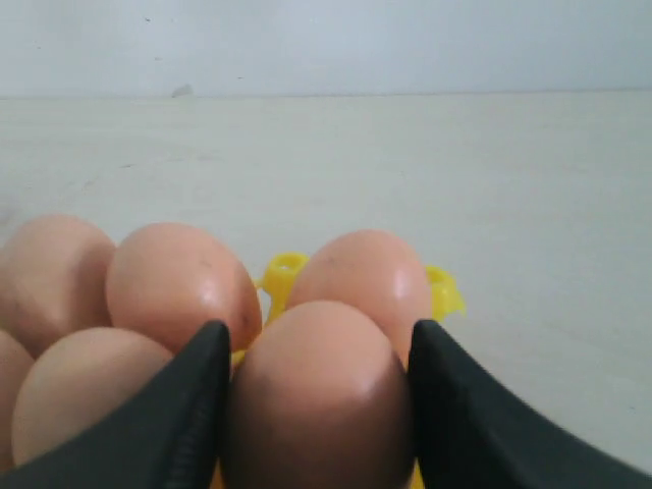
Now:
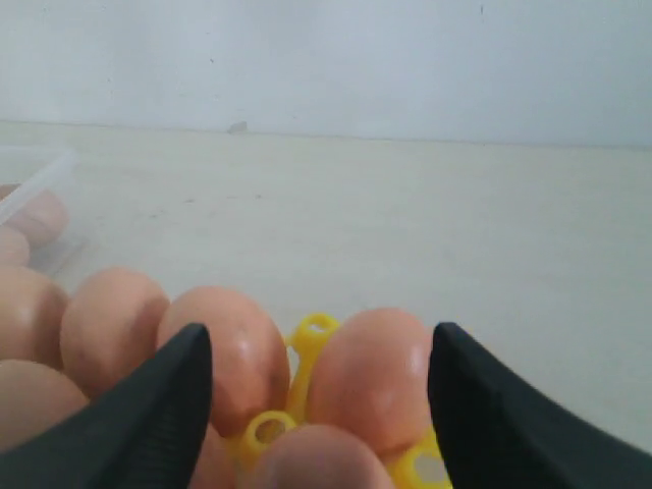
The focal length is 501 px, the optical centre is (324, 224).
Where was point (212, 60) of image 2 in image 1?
[152, 15]
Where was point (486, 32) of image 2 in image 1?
out of view
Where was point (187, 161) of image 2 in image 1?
[131, 125]
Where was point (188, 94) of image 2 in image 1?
[130, 54]
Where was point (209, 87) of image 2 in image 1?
[151, 45]
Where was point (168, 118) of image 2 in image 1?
[110, 83]
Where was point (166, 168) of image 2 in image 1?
[108, 133]
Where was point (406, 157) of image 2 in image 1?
[363, 110]
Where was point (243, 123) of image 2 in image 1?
[191, 84]
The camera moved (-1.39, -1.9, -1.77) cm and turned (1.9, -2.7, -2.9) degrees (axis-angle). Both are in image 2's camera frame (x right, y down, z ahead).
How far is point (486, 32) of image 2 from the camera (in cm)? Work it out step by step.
Match in image 1: out of view, so can't triangulate
Depth ≈ 36.4 cm
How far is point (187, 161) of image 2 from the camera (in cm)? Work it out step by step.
Match in image 1: (131, 125)
Lens distortion: small
Without the rotation = (131, 125) rotated by (-1.9, 2.7, 2.9) degrees = (163, 135)
Disparity in y = 135 - 161 = -26 px
Pixels from centre = 135 - 224 = -89 px
Depth = (focal length * move down - pixels from centre * move ahead) / disparity = (501 * (-1.9) - (-89) * (-1.77)) / (-26) = (-951.9 - 157.53) / (-26) = -1109.43 / (-26) = 42.7 cm
